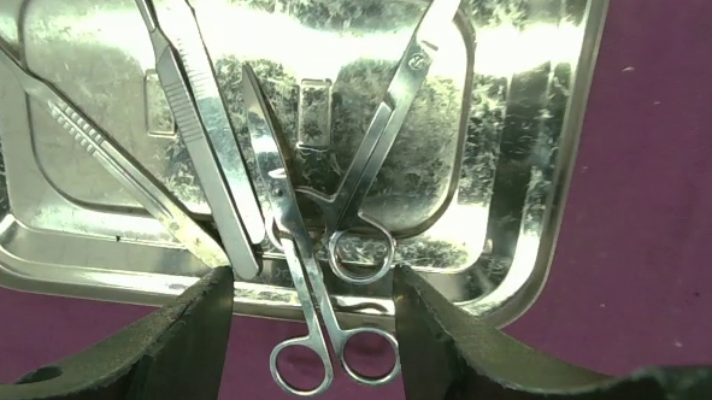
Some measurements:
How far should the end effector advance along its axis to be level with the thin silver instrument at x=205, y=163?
Still 5.1 cm.
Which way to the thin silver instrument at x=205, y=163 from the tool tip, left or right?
From what I can see, left.
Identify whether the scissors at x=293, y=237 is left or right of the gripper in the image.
Left, I think.
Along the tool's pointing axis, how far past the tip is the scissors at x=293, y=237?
The scissors at x=293, y=237: 3.2 cm.
